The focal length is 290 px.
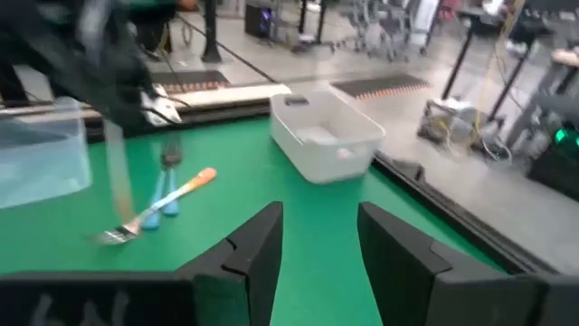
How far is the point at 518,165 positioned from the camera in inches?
95.46

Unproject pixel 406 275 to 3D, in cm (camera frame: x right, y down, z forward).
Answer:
(2.6, 2.6, 7.0)

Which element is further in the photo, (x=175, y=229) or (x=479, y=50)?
(x=479, y=50)

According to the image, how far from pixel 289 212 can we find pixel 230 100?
357mm

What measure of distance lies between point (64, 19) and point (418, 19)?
5.980m

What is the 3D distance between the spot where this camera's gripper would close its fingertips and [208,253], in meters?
0.052

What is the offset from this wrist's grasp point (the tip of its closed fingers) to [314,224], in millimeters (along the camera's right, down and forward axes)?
(16, 64, 295)

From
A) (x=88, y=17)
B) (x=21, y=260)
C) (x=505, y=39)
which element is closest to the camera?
(x=88, y=17)

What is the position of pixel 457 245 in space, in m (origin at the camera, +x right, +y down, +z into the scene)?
(0.223, 0.112, 0.403)

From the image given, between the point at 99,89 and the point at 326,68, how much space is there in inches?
164.46

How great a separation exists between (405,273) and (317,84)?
3584 mm

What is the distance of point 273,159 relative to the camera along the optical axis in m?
0.523

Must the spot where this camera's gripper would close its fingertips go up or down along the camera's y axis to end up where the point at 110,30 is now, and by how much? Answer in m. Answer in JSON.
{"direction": "up", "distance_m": 0.109}

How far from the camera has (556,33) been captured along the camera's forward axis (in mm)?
2344

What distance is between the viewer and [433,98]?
3.578 meters

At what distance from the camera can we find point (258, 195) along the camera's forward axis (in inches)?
17.34

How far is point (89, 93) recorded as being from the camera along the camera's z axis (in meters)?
0.183

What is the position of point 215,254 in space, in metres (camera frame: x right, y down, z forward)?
(-0.018, 0.020, 0.066)

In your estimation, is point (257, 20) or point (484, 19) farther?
point (257, 20)

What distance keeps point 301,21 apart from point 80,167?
206.36 inches

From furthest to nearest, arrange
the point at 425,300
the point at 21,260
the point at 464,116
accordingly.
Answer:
the point at 464,116 → the point at 21,260 → the point at 425,300

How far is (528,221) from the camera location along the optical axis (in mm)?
1836

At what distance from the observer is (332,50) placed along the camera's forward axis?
504.0cm

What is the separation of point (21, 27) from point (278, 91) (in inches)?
23.75

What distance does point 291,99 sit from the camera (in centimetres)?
58.9

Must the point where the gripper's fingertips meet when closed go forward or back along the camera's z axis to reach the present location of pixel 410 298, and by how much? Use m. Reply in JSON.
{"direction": "back", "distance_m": 0.041}

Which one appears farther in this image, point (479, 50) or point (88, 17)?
point (479, 50)
